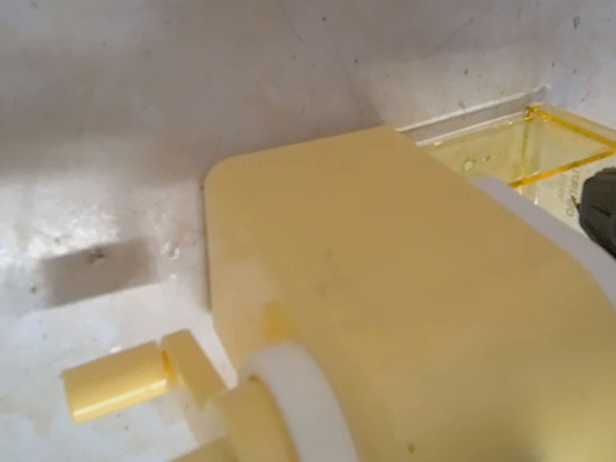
Camera-to-point at (x=109, y=319) range?
5.7 in

How far does the camera sit from the point at (x=52, y=244)?
5.1 in

distance from camera to the point at (x=104, y=75)?
4.6 in

In this picture, how far from the camera is the point at (x=26, y=233)?
4.9 in

How far is the point at (x=17, y=121) to the point at (x=484, y=362)?
3.6 in

The point at (x=484, y=362) vs the point at (x=17, y=121), which is nearer the lens?
the point at (x=484, y=362)

Is the point at (x=350, y=438) at less than 1.6 in from the camera? (yes/no)
no

Could you tell me how far apart the point at (x=26, y=233) and the point at (x=350, y=438) really are?
3.1 in

